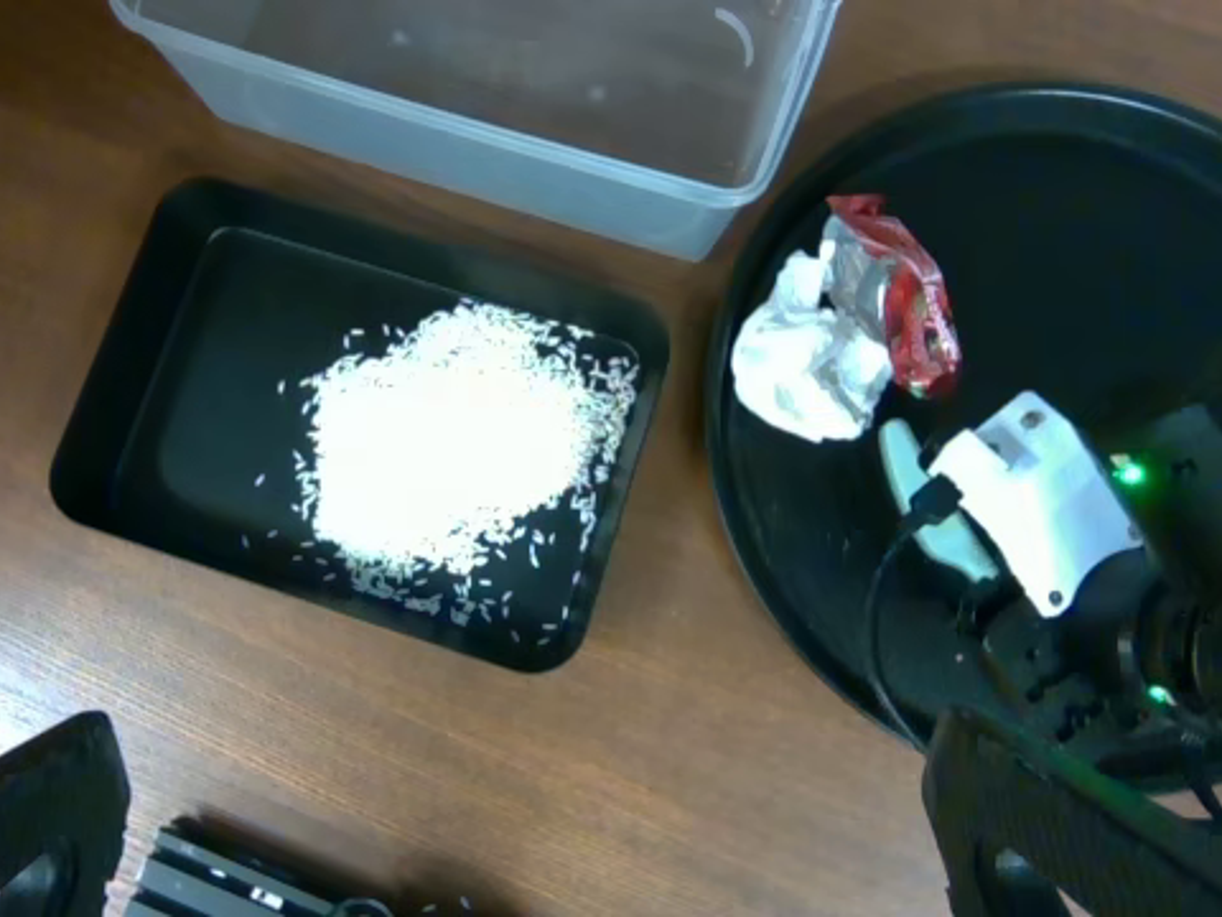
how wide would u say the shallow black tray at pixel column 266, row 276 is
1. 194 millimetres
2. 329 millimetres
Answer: 1. 194 millimetres
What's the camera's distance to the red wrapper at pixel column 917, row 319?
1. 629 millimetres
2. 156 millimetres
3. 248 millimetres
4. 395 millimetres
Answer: 4. 395 millimetres
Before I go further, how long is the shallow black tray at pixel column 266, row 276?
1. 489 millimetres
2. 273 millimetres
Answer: 2. 273 millimetres
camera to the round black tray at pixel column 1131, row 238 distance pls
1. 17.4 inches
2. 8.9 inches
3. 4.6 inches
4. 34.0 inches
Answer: 1. 17.4 inches
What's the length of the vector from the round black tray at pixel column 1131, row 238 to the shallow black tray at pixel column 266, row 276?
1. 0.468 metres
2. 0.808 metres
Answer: 1. 0.468 metres
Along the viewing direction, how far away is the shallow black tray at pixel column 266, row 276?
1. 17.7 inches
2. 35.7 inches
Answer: 1. 17.7 inches
